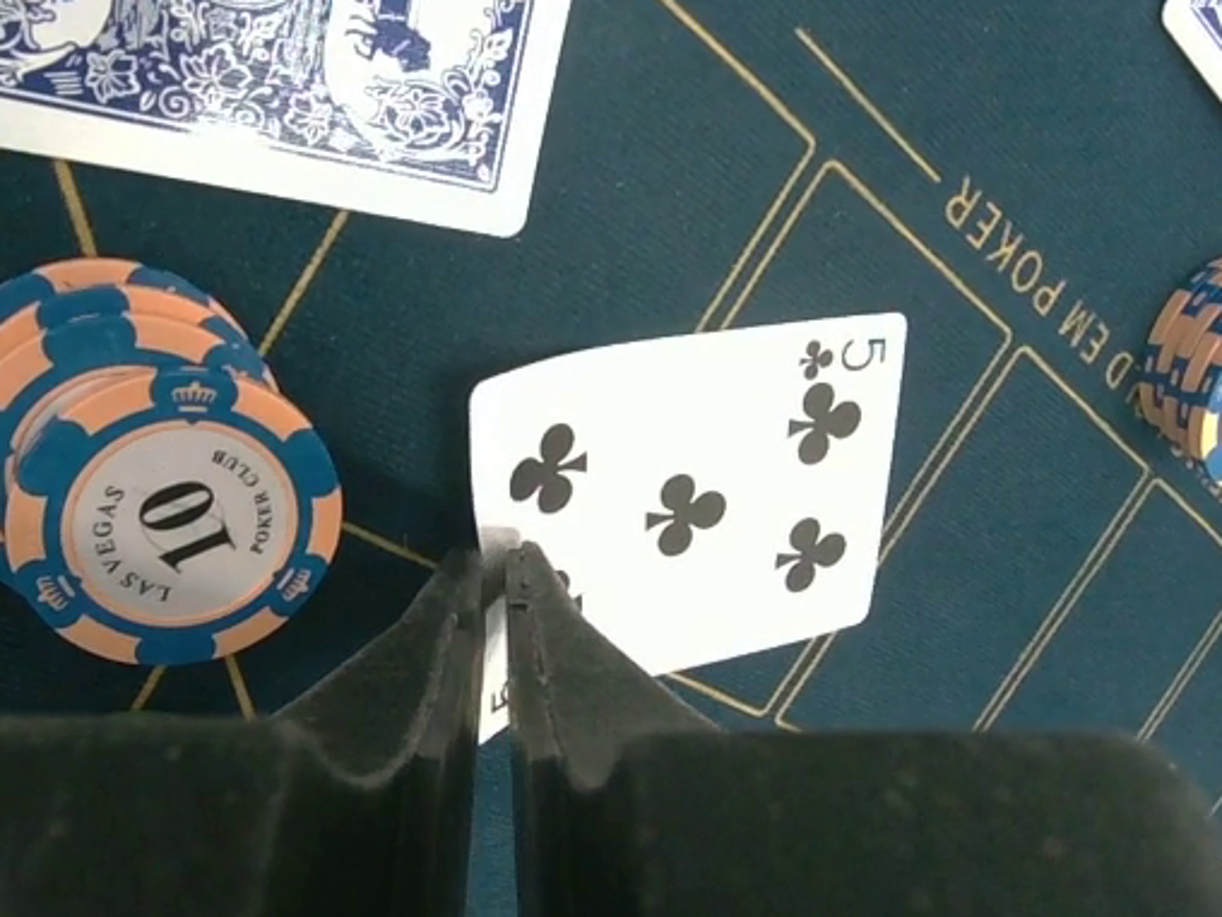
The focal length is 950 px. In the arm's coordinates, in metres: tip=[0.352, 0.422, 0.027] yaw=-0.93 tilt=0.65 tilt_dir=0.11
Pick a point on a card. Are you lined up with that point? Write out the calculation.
Card: at (316, 27)
Spot straight below the gripper: (488, 561)
Error right in the picture ~ -0.023 m
Error up in the picture ~ 0.077 m
Picture right, in the arm's axes = (cos(yaw), sin(yaw)) = (cos(-0.93), sin(-0.93)) = (0.598, -0.802)
Picture up, in the arm's axes = (-sin(yaw), cos(yaw)) = (0.802, 0.598)
Move = error right * picture right + error up * picture up = -0.023 * (0.598, -0.802) + 0.077 * (0.802, 0.598) = (0.048, 0.064) m
Goal = tip + move = (0.352, 0.422) + (0.048, 0.064) = (0.400, 0.486) m
Length of the move = sqrt(0.048**2 + 0.064**2) = 0.080 m
Lined up (within 0.02 m)? 0.080 >= 0.02, so no
